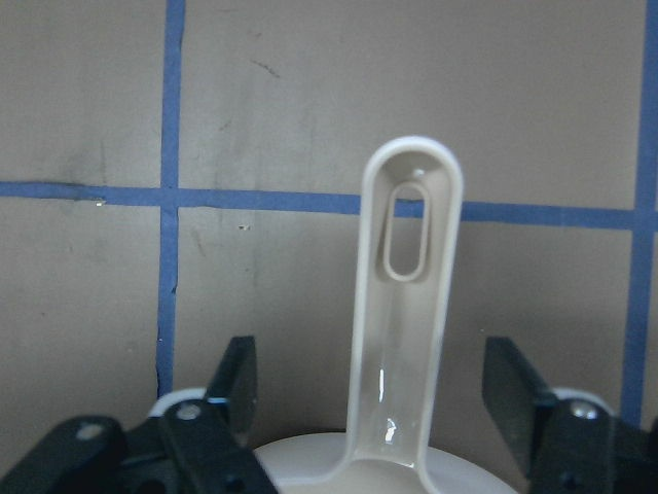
Q: Could you estimate how far pixel x=482, y=141 is from the camera?
A: About 0.235 m
Q: Does pixel x=498, y=48 lie beyond 0.49 m of the camera?
A: No
Q: What's the camera's distance to pixel x=577, y=153?
A: About 0.230 m
Q: distance camera pixel x=93, y=149
A: About 0.262 m
Q: I want to know how far pixel x=387, y=87 is from the camera.
A: About 0.242 m
